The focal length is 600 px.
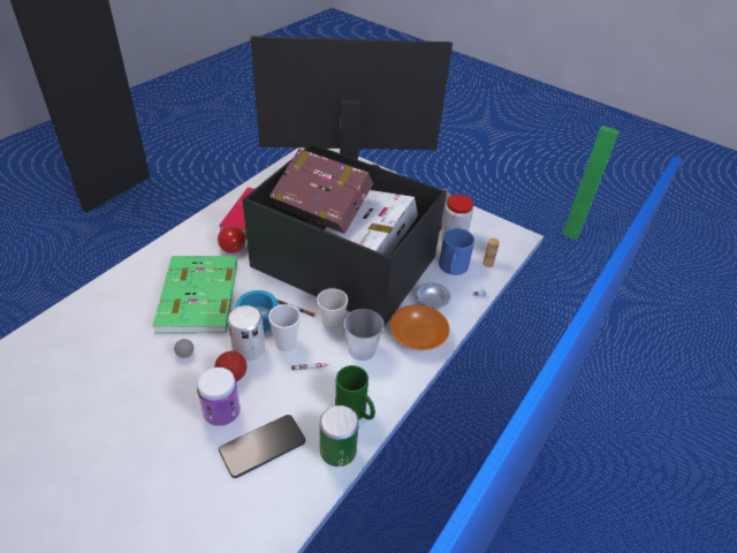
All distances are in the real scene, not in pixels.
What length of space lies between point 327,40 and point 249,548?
121.2 centimetres

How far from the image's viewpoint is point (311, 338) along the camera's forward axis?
1.42 meters

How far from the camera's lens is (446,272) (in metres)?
1.60

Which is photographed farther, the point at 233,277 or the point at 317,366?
the point at 233,277

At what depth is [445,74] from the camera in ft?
5.42

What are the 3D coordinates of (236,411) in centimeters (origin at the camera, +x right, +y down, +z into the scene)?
(-27.0, 27.7, 123.4)

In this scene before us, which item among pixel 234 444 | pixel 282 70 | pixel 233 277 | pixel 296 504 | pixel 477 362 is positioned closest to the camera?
pixel 296 504

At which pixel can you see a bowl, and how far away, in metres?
(419,327), 1.453 metres

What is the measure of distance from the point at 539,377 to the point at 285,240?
73.6 centimetres

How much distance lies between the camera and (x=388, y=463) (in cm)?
217.2

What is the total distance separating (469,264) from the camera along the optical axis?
1607 millimetres

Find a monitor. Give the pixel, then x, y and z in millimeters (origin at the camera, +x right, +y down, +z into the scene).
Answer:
[349, 92], at (-53, -511, 1674)

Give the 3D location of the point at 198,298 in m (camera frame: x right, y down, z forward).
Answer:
(-0.410, 0.054, 1.454)

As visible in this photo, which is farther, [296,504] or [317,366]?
[317,366]

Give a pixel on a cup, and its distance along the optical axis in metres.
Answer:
(332, 302), 1.451 metres

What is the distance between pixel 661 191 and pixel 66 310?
1.39m

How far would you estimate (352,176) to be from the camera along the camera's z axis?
144.2cm

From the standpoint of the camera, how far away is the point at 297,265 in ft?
4.84

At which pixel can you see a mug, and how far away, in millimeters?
(455, 256), 1531 millimeters

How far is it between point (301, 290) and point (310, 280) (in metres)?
0.06

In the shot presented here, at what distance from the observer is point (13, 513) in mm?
1084
